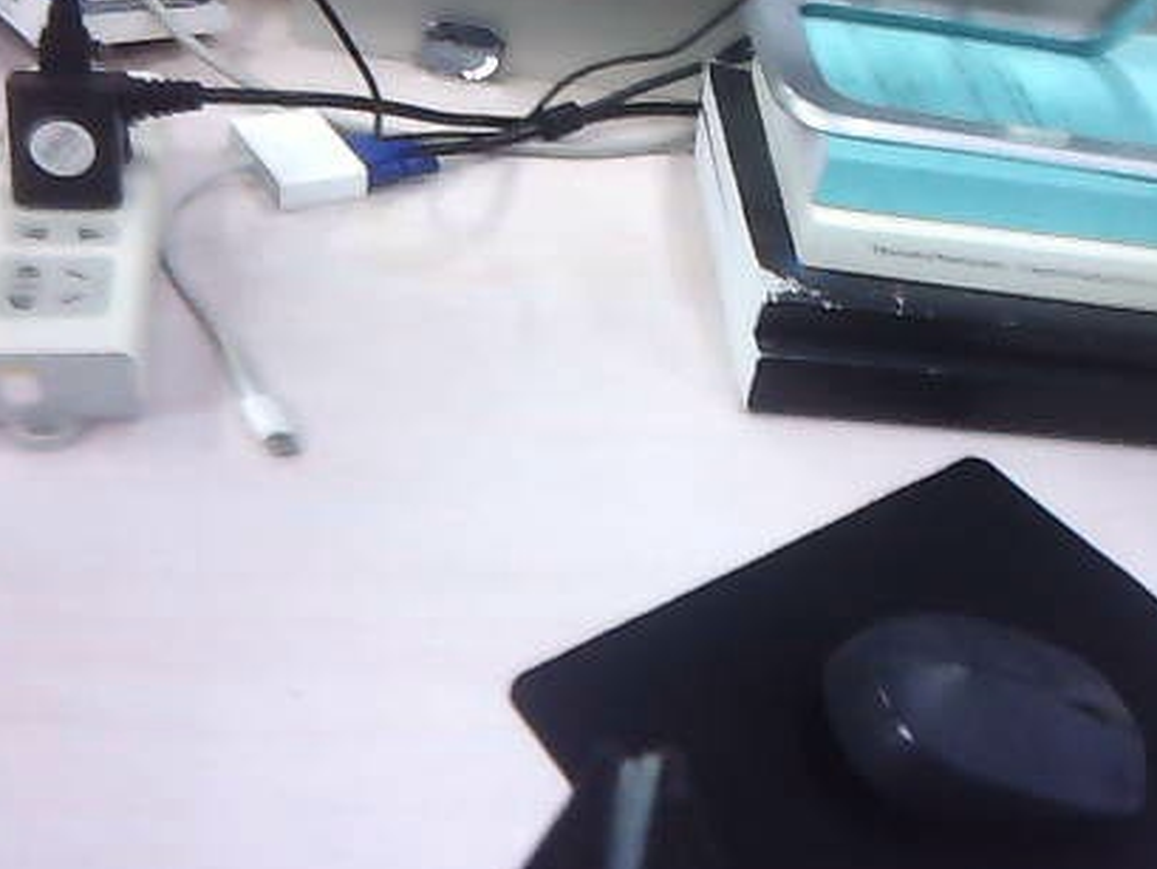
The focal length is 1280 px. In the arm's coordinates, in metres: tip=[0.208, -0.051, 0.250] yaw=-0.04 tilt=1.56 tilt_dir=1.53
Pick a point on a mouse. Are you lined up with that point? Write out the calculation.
Mouse: pixel (983, 714)
Going straight down, the gripper lands: below the picture
Error right in the picture ~ 0.104 m
Error up in the picture ~ 0.187 m
Picture right, in the arm's axes = (cos(yaw), sin(yaw)) = (cos(-0.04), sin(-0.04)) = (0.999, -0.040)
Picture up, in the arm's axes = (-sin(yaw), cos(yaw)) = (0.040, 0.999)
Move = error right * picture right + error up * picture up = 0.104 * (0.999, -0.040) + 0.187 * (0.040, 0.999) = (0.111, 0.183) m
New position = tip + move = (0.208, -0.051) + (0.111, 0.183) = (0.319, 0.132) m
Length of the move = sqrt(0.111**2 + 0.183**2) = 0.214 m
Lined up (within 0.02 m)? 0.214 >= 0.02, so no
